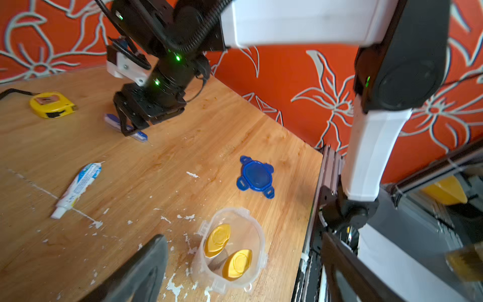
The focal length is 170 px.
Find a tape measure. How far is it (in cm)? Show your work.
Location: (51, 105)
Edges: (52, 92), (54, 118)
Size in pixels = sqrt((54 - 52)^2 + (118 - 92)^2) = 26 px
Real size ≈ 5.5 cm
Depth = focal length * real size / size in pixels = 170 * 5.5 / 26 = 36.0 cm
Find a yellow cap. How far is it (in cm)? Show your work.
Location: (218, 237)
Edges: (208, 235), (225, 245)
Size in pixels = sqrt((225 - 208)^2 + (245 - 235)^2) = 20 px
Real size ≈ 2.4 cm
Depth = focal length * real size / size in pixels = 170 * 2.4 / 20 = 20.4 cm
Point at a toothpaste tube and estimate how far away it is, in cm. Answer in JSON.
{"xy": [86, 176], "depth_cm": 29.7}
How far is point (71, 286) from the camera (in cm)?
22.6
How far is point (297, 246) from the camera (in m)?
0.379
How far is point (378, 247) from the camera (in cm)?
46.3
